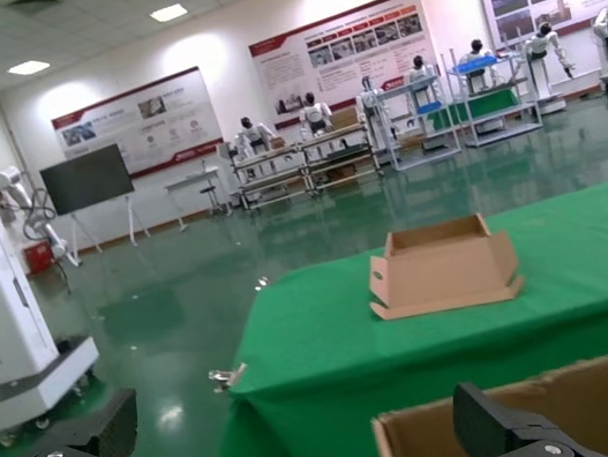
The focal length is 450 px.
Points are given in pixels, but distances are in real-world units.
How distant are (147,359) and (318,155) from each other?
4793mm

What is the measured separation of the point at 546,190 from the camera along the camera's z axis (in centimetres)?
398.6

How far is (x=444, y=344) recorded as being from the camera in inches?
30.86

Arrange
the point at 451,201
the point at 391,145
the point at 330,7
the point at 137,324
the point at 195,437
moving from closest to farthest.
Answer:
the point at 195,437 → the point at 137,324 → the point at 451,201 → the point at 391,145 → the point at 330,7

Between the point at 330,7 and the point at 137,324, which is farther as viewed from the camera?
the point at 330,7

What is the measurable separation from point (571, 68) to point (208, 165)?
243.93 inches

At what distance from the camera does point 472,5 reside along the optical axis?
7671 mm

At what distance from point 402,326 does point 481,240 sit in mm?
330

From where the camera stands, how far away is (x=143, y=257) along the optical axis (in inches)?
248.70

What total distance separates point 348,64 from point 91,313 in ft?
19.297

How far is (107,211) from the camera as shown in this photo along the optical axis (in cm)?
771.6

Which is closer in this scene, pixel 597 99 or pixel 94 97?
pixel 597 99

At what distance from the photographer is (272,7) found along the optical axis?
7.780m

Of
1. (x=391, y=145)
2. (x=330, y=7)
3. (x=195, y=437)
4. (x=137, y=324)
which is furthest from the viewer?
(x=330, y=7)

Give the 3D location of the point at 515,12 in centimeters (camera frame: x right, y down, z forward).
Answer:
(349.7, -358.9, 748.4)

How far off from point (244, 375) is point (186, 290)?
3575mm

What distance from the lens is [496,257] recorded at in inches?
38.20

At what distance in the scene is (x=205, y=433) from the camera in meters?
2.042

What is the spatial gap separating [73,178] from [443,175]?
553.0 cm

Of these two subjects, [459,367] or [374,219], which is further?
[374,219]

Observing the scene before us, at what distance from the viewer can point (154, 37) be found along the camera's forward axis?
307.11 inches

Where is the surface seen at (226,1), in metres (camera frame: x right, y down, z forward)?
(-1.336, -3.922, 7.578)

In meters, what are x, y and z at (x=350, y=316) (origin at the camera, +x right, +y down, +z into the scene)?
(0.096, 0.186, 0.974)
